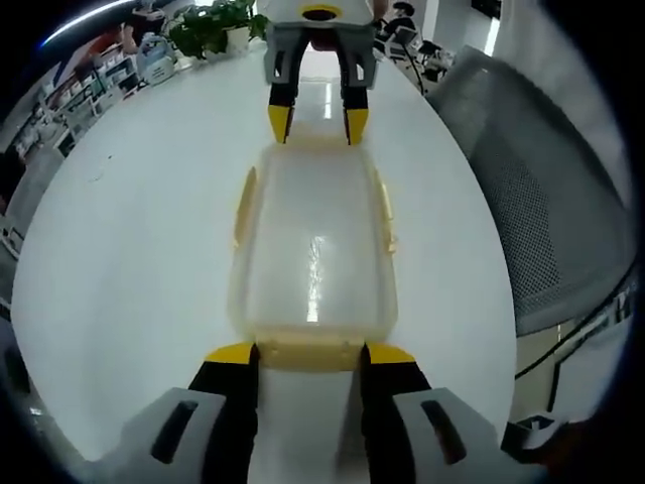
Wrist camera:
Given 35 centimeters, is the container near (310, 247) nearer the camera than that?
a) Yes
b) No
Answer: a
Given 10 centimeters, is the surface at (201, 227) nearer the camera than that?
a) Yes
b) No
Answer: b
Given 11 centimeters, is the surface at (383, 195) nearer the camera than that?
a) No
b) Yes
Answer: a
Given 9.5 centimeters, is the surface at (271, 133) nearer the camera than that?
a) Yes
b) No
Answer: b
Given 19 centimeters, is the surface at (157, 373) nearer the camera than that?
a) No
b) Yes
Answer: b
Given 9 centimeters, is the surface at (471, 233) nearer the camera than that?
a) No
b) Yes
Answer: a
